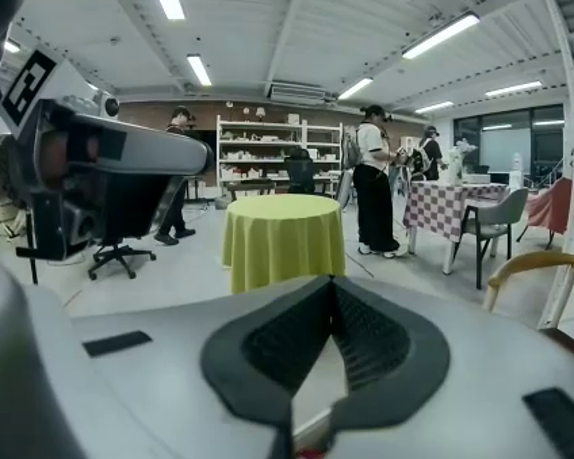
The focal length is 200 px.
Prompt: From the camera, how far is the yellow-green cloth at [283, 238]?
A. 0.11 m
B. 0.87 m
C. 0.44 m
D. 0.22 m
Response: B.

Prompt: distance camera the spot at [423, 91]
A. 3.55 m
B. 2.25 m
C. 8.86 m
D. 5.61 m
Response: A.

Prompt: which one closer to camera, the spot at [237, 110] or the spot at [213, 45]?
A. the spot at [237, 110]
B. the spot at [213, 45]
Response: B.

